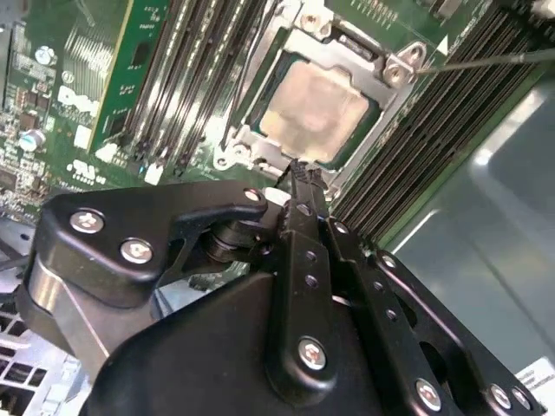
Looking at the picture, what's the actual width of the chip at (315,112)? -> Around 4.3 centimetres.
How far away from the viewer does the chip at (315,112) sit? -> Around 16.5 centimetres.
